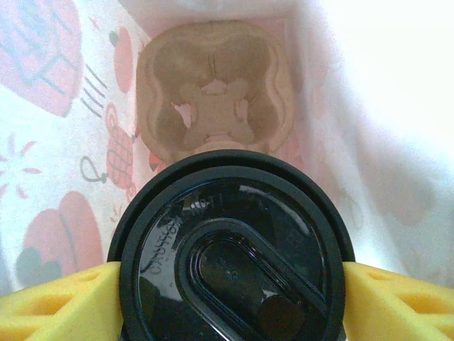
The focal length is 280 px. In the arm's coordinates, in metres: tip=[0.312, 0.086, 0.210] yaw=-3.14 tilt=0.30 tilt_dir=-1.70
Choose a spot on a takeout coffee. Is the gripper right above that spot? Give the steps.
Takeout coffee: at (230, 256)
Where the gripper would land: (232, 276)
Gap right in the image ≈ -0.001 m
Gap up in the image ≈ 0.010 m
Image right, in the arm's axes = (cos(yaw), sin(yaw)) = (cos(-3.14), sin(-3.14)) = (-1.000, -0.002)
Image up, in the arm's axes = (-sin(yaw), cos(yaw)) = (0.002, -1.000)
Move = gap right * image right + gap up * image up = -0.001 * (-1.000, -0.002) + 0.010 * (0.002, -1.000) = (0.001, -0.010) m
New position = tip + move = (0.312, 0.086) + (0.001, -0.010) = (0.313, 0.076) m
Length of the move = sqrt(0.001^2 + (-0.010)^2) = 0.010 m
Lined up (within 0.02 m)? 0.010 < 0.02, so yes
